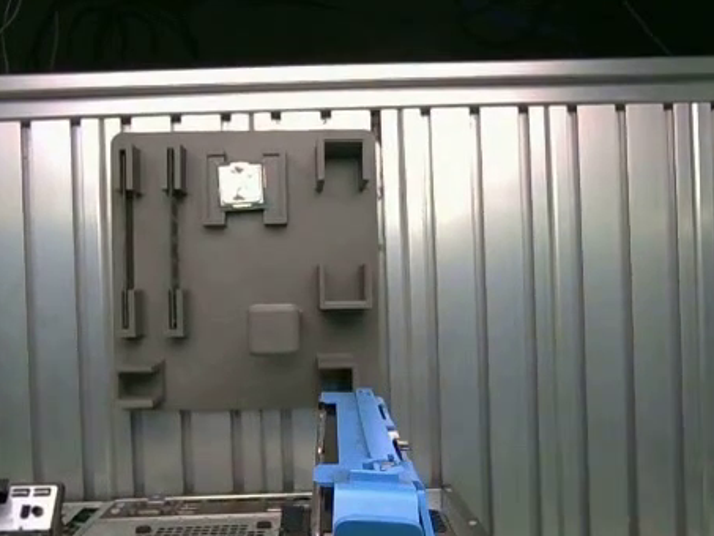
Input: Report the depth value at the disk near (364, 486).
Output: 0.133 meters
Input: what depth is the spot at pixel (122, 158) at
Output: 0.461 meters
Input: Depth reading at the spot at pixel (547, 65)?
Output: 0.515 meters
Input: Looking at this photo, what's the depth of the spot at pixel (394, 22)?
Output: 1.358 meters
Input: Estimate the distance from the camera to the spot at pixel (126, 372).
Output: 0.443 meters
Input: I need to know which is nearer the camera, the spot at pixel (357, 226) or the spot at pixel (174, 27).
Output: the spot at pixel (357, 226)
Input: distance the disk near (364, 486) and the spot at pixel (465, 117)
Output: 0.421 meters
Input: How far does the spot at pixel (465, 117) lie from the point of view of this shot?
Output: 0.511 meters
